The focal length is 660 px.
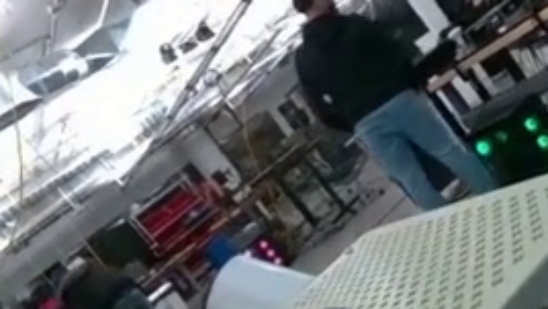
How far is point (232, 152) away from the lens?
523.1 centimetres

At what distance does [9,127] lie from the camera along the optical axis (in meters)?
5.001

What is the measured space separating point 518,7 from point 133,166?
292.9cm

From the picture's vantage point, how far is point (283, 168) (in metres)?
5.246

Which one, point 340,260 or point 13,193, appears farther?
point 13,193

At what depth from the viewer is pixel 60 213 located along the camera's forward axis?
4964mm

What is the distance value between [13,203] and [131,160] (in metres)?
0.837

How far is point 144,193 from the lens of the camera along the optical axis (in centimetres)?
507.7

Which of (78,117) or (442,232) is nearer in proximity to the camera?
(442,232)

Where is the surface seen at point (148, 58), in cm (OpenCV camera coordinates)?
(-89.4, -69.2, 522.7)

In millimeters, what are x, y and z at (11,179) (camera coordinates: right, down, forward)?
(-1779, 189, 4943)

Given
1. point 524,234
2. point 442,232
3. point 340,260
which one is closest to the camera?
point 524,234

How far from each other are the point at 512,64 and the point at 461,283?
3673mm

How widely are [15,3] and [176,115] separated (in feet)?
4.224

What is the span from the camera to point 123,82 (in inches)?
203.76

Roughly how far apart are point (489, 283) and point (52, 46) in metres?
5.160

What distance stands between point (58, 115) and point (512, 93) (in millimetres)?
3177

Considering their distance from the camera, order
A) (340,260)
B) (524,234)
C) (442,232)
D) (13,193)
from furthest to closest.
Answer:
(13,193), (340,260), (442,232), (524,234)

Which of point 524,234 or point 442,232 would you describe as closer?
point 524,234

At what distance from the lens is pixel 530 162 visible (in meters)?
3.544

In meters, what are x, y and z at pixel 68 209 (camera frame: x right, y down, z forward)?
(-1.421, 0.406, 4.974)

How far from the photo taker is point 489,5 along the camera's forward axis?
3.729 m

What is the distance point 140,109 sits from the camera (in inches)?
203.47
